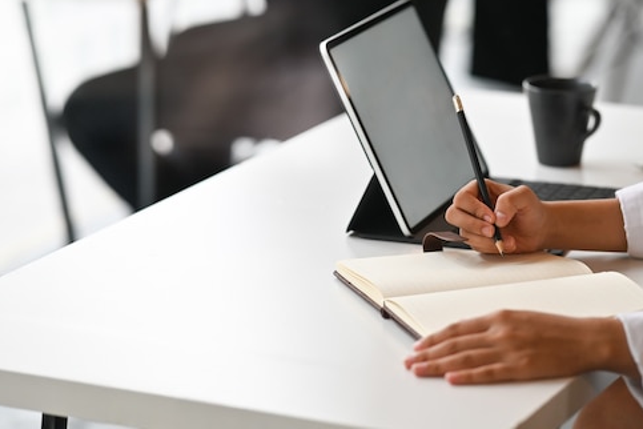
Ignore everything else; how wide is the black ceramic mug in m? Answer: roughly 0.10 meters
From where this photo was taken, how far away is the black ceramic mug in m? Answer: roughly 2.10 meters
